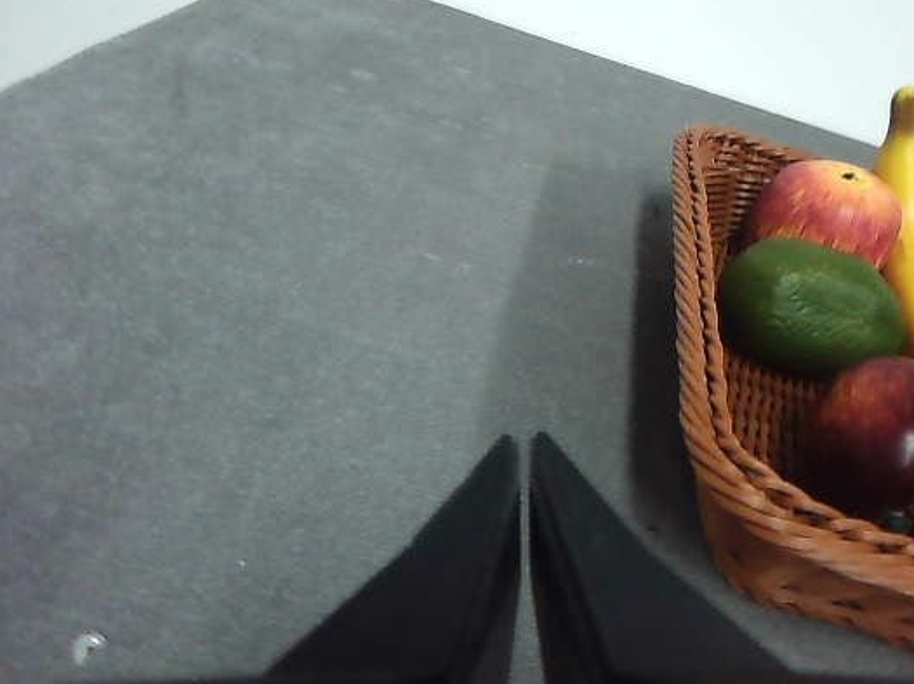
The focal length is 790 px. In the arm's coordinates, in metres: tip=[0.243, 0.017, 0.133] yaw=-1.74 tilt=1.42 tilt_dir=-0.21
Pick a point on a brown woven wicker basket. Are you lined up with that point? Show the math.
Brown woven wicker basket: at (721, 443)
Where the gripper would land, going straight down: below the image
Gap right in the image ≈ 0.070 m
Gap up in the image ≈ 0.078 m
Image right, in the arm's axes = (cos(yaw), sin(yaw)) = (cos(-1.74), sin(-1.74)) = (-0.168, -0.986)
Image up, in the arm's axes = (-sin(yaw), cos(yaw)) = (0.986, -0.168)
Move = gap right × image right + gap up × image up = 0.070 × (-0.168, -0.986) + 0.078 × (0.986, -0.168) = (0.065, -0.082) m
Goal = tip + move = (0.243, 0.017) + (0.065, -0.082) = (0.308, -0.065) m
Length of the move = √(0.065² + (-0.082)²) = 0.105 m
Lined up (within 0.02 m)? 0.105 ≥ 0.02, so no
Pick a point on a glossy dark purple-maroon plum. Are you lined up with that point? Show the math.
Glossy dark purple-maroon plum: at (904, 447)
Where the gripper would land, going straight down: below the image
Gap right in the image ≈ 0.140 m
Gap up in the image ≈ 0.101 m
Image right, in the arm's axes = (cos(yaw), sin(yaw)) = (cos(-1.74), sin(-1.74)) = (-0.168, -0.986)
Image up, in the arm's axes = (-sin(yaw), cos(yaw)) = (0.986, -0.168)
Move = gap right × image right + gap up × image up = 0.140 × (-0.168, -0.986) + 0.101 × (0.986, -0.168) = (0.076, -0.155) m
Goal = tip + move = (0.243, 0.017) + (0.076, -0.155) = (0.319, -0.138) m
Length of the move = √(0.076² + (-0.155)²) = 0.173 m
Lined up (within 0.02 m)? 0.173 ≥ 0.02, so no
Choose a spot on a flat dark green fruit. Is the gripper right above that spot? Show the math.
Flat dark green fruit: at (808, 306)
Where the gripper would land, going straight down: below the image
Gap right in the image ≈ 0.135 m
Gap up in the image ≈ 0.184 m
Image right, in the arm's axes = (cos(yaw), sin(yaw)) = (cos(-1.74), sin(-1.74)) = (-0.168, -0.986)
Image up, in the arm's axes = (-sin(yaw), cos(yaw)) = (0.986, -0.168)
Move = gap right × image right + gap up × image up = 0.135 × (-0.168, -0.986) + 0.184 × (0.986, -0.168) = (0.159, -0.164) m
Goal = tip + move = (0.243, 0.017) + (0.159, -0.164) = (0.402, -0.147) m
Length of the move = √(0.159² + (-0.164)²) = 0.228 m
Lined up (within 0.02 m)? 0.228 ≥ 0.02, so no
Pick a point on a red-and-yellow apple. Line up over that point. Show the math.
Red-and-yellow apple: at (826, 207)
Where the gripper would land, going straight down: below the image
Gap right in the image ≈ 0.154 m
Gap up in the image ≈ 0.245 m
Image right, in the arm's axes = (cos(yaw), sin(yaw)) = (cos(-1.74), sin(-1.74)) = (-0.168, -0.986)
Image up, in the arm's axes = (-sin(yaw), cos(yaw)) = (0.986, -0.168)
Move = gap right × image right + gap up × image up = 0.154 × (-0.168, -0.986) + 0.245 × (0.986, -0.168) = (0.216, -0.193) m
Goal = tip + move = (0.243, 0.017) + (0.216, -0.193) = (0.459, -0.176) m
Length of the move = √(0.216² + (-0.193)²) = 0.290 m
Lined up before the move (within 0.02 m)? 0.290 ≥ 0.02, so no
